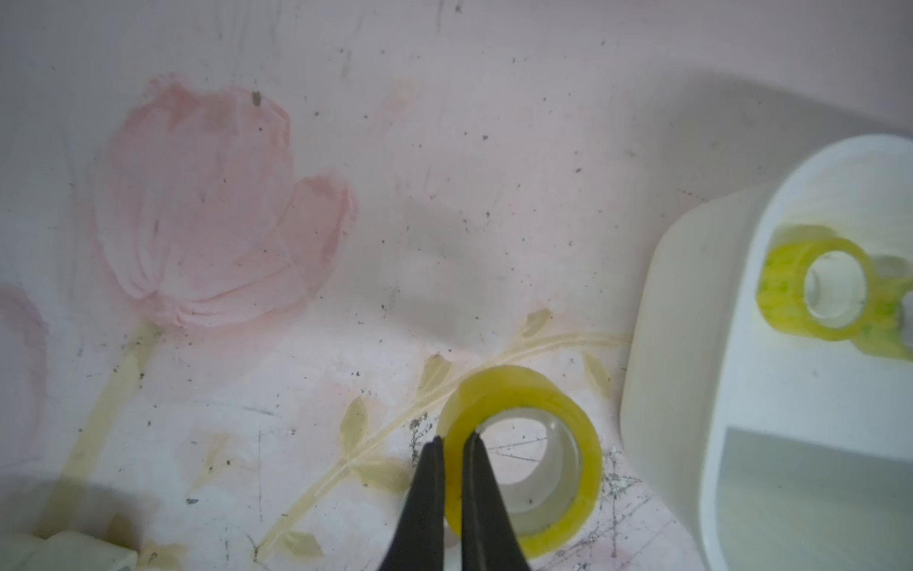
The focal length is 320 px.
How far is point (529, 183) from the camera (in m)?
0.162
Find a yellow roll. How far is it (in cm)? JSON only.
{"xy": [797, 278], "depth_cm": 15.7}
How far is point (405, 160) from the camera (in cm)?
15.5
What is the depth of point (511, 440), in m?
0.164
